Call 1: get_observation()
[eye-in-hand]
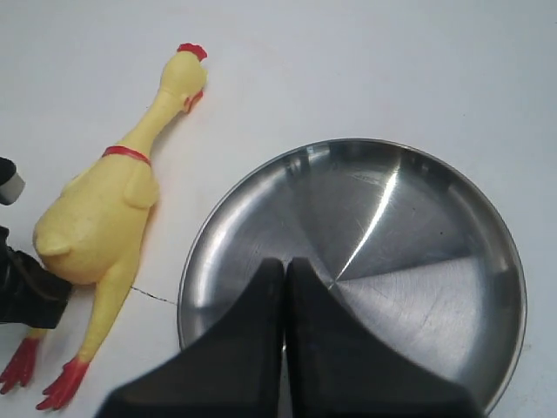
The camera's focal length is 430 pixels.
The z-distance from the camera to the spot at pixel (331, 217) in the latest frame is 37.4 cm.
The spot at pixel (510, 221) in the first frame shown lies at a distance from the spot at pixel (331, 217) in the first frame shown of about 13.8 cm.
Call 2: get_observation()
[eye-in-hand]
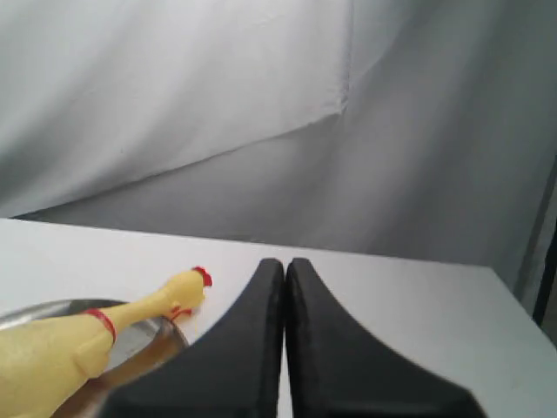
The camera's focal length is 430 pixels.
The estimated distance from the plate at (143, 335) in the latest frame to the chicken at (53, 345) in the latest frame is 13.9 cm.
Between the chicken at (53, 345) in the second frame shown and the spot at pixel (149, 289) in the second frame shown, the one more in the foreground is the chicken at (53, 345) in the second frame shown.
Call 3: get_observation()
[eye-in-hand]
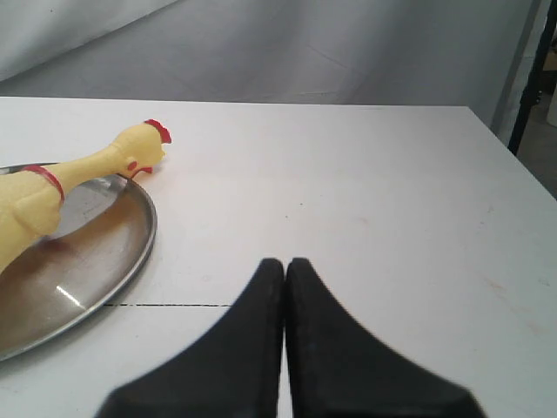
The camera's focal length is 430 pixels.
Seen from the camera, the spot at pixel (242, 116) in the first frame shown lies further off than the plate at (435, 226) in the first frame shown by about 13.2 cm.
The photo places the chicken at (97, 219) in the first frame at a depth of 36.2 cm.
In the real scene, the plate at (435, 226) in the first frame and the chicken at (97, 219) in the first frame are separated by 27.8 cm, point to point.
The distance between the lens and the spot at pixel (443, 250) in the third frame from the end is 33.1 cm.
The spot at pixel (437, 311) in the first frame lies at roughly 31.1 cm from the camera.
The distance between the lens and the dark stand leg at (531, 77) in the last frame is 100.4 cm.
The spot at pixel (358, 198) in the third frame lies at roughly 47.3 cm from the camera.
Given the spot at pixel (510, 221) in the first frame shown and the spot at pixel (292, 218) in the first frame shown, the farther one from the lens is the spot at pixel (292, 218) in the first frame shown.
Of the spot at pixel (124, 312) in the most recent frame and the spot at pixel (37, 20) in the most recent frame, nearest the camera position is the spot at pixel (124, 312) in the most recent frame.
